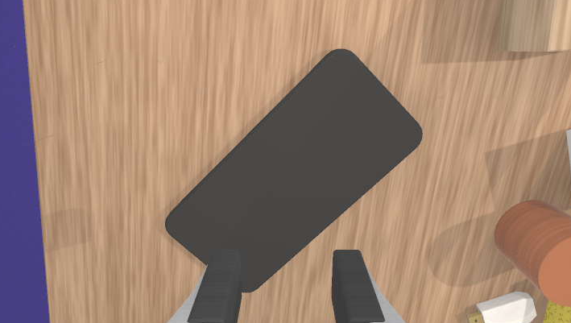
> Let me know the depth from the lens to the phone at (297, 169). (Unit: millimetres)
218 mm
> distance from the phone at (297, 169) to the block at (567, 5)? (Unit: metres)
0.148 m
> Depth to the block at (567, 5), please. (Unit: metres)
0.157 m
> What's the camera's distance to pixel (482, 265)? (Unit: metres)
0.244 m
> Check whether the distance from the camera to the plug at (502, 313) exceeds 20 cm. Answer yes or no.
yes
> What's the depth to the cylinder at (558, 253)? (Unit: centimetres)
19.1 cm
